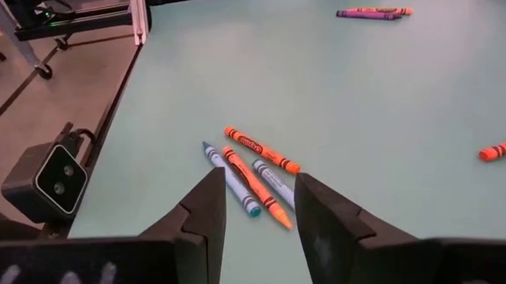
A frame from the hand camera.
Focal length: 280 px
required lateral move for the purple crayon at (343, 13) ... right
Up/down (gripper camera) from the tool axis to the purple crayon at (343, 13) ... up
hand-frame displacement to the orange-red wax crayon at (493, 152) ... 0.181m right, 0.030m down, 0.097m forward
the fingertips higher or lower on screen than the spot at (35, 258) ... higher
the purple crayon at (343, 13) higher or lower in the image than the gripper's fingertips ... higher
